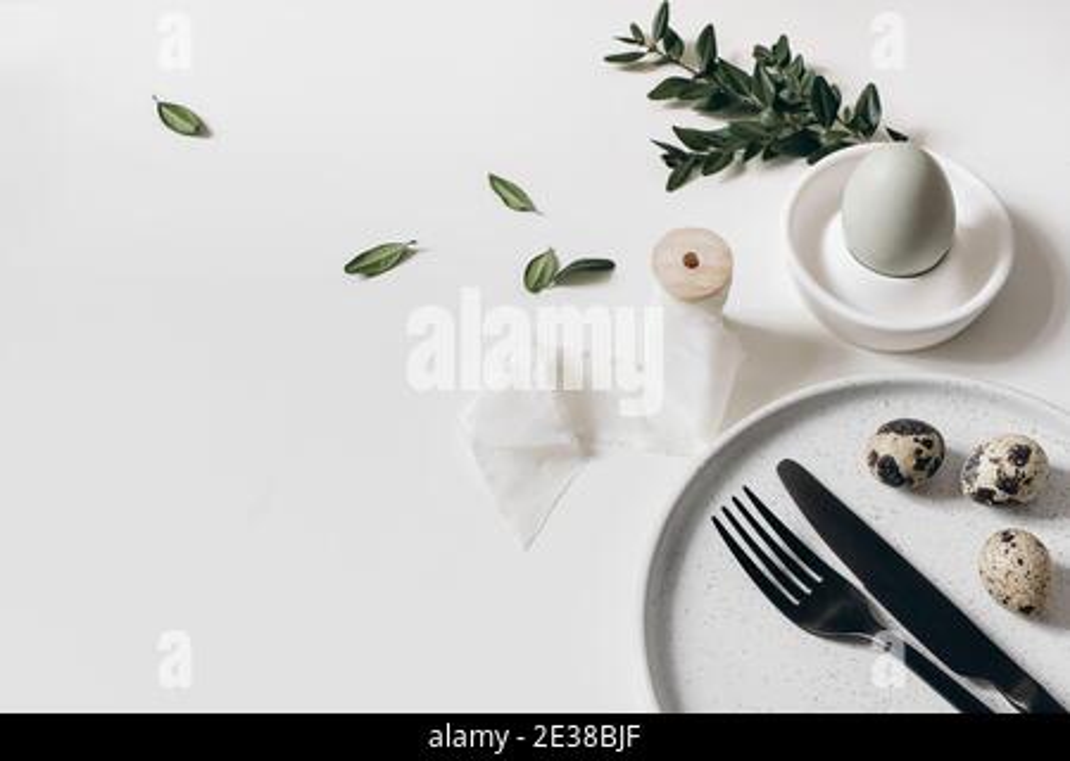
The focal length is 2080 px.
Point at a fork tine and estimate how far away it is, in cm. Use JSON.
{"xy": [757, 574], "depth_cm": 87.1}
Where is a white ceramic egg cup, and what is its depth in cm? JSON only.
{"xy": [885, 296], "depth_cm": 92.1}
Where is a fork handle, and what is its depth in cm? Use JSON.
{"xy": [938, 678], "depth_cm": 84.0}
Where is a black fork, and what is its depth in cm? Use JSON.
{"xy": [821, 595], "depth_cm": 86.3}
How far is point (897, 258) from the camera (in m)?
0.906
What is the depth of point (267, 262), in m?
0.990
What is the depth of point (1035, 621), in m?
0.854
